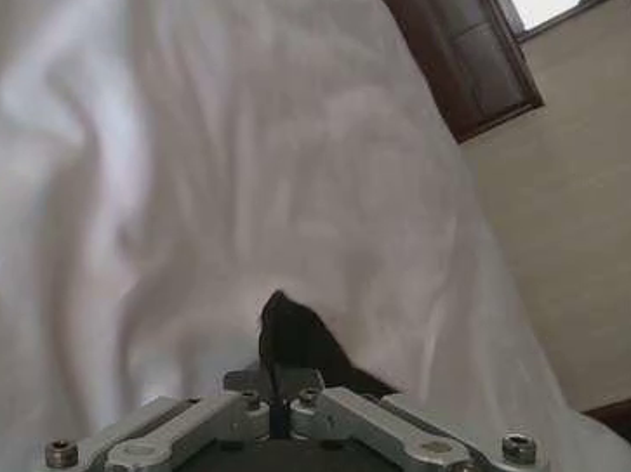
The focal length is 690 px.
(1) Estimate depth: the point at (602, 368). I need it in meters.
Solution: 3.559 meters.
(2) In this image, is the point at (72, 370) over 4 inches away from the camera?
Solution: Yes.
